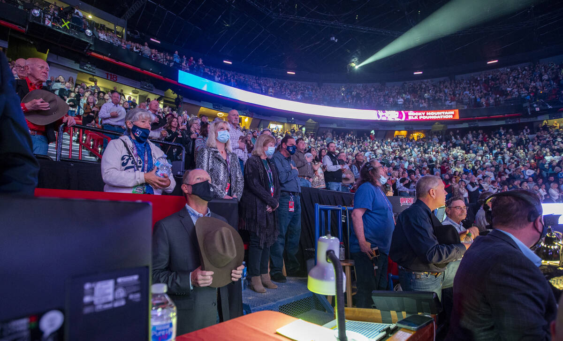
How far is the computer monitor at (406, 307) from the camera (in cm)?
157.5
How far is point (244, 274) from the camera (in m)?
3.313
